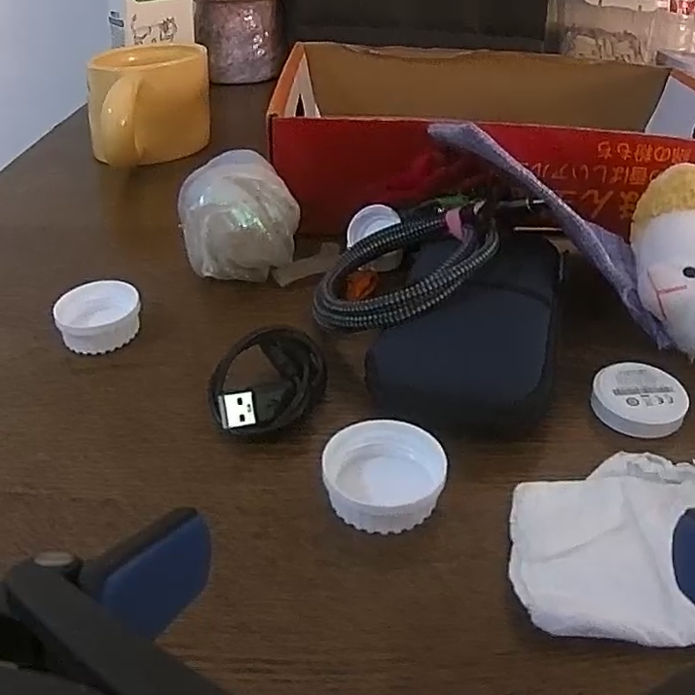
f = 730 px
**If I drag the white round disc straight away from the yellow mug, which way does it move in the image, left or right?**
right

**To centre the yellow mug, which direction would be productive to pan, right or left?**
left

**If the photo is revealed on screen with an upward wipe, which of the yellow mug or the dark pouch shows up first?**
the dark pouch

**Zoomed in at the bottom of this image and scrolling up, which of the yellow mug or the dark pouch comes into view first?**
the dark pouch

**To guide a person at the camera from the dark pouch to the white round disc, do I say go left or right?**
right

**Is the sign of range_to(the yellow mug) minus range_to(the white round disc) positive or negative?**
positive

